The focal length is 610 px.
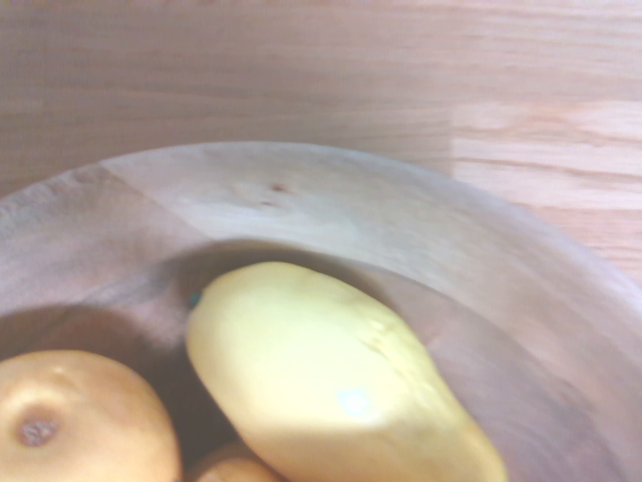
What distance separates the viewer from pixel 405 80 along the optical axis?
185mm

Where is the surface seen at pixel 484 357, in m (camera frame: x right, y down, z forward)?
(0.048, 0.036, 0.180)

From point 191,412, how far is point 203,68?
0.347ft

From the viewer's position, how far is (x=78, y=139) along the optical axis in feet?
0.614

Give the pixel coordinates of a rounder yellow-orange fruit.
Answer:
[69,422]

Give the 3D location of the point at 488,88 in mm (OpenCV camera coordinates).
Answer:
(50, -44, 184)

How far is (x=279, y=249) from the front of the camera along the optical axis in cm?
18.0

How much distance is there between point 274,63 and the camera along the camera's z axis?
18.5 cm

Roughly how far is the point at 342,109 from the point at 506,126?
0.162 feet

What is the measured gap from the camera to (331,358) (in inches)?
6.09

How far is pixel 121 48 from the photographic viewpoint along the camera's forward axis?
18.7cm

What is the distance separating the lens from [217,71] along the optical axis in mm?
186

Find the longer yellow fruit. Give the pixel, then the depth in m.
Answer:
[332, 381], 0.154 m

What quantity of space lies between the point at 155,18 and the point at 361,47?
2.49 inches

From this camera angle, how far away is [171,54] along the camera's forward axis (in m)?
0.186

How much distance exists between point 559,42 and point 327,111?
72 millimetres
